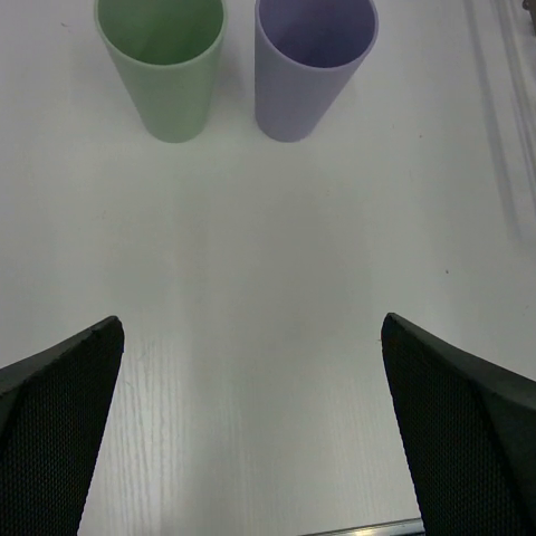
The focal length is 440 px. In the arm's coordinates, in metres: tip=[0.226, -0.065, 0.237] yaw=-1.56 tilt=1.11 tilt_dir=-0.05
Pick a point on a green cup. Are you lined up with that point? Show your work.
Green cup: pixel (163, 44)
Going straight down, the gripper lands at: (222, 353)
Error right in the image ≈ -0.053 m
Error up in the image ≈ 0.251 m
Image right, in the arm's axes = (cos(yaw), sin(yaw)) = (cos(-1.56), sin(-1.56)) = (0.011, -1.000)
Image up, in the arm's axes = (-sin(yaw), cos(yaw)) = (1.000, 0.011)
Move = error right · image right + error up · image up = -0.053 · (0.011, -1.000) + 0.251 · (1.000, 0.011) = (0.250, 0.056) m
Goal = tip + move = (0.226, -0.065) + (0.250, 0.056) = (0.476, -0.009) m
Length of the move = √(0.250² + 0.056²) = 0.256 m
Lined up (within 0.02 m)? 0.256 ≥ 0.02, so no
